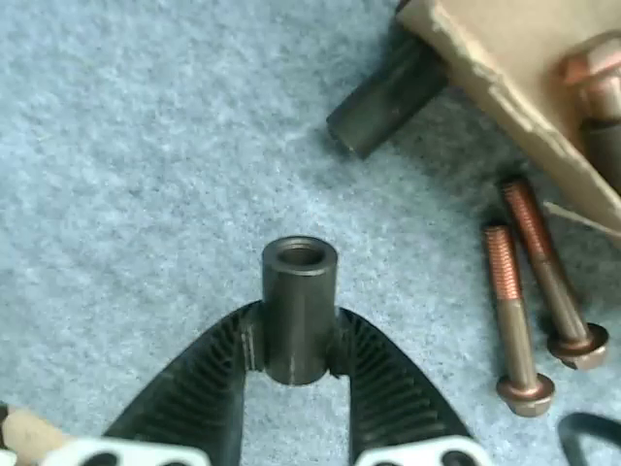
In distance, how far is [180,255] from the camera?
15.9cm

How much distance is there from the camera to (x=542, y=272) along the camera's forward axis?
0.488ft

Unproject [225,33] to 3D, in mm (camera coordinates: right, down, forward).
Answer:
(-29, -60, 133)

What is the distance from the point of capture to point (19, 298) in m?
0.167

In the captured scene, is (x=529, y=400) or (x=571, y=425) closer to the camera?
(x=529, y=400)

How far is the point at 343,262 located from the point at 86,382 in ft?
0.383

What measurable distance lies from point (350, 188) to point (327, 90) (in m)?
0.033

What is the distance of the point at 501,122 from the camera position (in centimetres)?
12.4

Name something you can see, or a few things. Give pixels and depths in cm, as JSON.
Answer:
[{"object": "held sleeve", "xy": [299, 302], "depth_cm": 10.5}]

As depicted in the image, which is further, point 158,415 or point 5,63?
point 5,63

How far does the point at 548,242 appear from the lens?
0.476 ft

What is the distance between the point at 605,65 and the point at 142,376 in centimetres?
18.9

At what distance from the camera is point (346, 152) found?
14.4 cm

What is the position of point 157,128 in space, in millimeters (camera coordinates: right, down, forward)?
(-54, -34, 143)

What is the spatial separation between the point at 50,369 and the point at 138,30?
13.6cm

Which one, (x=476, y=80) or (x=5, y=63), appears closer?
(x=476, y=80)

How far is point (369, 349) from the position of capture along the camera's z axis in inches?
4.20

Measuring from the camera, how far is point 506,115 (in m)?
0.102
